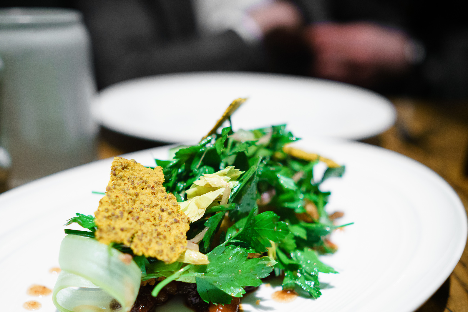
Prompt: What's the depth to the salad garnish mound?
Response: 0.229 m.

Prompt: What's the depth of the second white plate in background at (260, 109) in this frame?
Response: 0.463 m.

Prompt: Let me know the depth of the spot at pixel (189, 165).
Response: 0.249 m.

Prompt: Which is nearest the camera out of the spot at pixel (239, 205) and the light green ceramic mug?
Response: The spot at pixel (239, 205).

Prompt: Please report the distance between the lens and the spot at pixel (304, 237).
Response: 0.240 m.

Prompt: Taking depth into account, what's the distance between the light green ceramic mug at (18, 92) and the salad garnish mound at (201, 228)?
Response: 0.161 m.

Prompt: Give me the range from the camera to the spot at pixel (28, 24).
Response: 0.286 m.

